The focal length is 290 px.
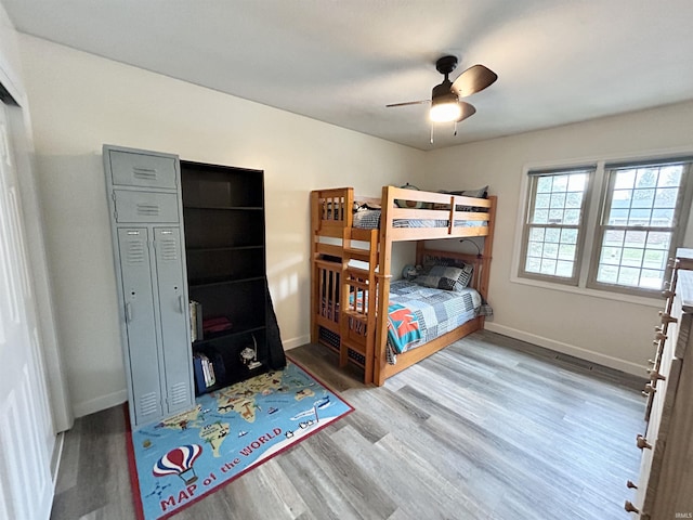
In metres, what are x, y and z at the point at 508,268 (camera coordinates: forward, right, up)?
(3.58, 2.01, -0.10)

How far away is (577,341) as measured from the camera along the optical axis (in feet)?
10.2

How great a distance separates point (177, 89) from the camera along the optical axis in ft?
7.25

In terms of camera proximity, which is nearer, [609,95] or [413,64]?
[413,64]

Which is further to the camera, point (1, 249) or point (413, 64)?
point (413, 64)

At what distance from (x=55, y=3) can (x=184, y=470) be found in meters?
2.53

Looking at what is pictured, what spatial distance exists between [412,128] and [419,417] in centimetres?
287

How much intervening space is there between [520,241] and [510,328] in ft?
3.57

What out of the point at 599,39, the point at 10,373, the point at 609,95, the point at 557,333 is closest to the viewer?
the point at 10,373

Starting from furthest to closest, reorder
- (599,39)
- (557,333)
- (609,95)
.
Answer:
(557,333) → (609,95) → (599,39)

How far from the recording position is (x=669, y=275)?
7.79 feet

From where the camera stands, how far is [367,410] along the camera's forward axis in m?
2.19

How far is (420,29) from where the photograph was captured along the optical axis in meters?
1.56

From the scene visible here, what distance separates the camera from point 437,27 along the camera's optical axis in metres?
1.54

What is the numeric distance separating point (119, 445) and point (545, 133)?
4.61 meters

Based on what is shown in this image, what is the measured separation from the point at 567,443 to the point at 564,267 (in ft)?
6.49

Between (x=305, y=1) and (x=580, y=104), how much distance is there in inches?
97.5

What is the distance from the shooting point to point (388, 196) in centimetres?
230

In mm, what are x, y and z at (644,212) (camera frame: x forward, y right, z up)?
(2715, 2807, 443)

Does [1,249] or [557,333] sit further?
[557,333]

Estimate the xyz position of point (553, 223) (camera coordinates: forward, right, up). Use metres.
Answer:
(3.25, 2.33, 0.41)

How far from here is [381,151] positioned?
377 centimetres

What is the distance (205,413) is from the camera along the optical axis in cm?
211
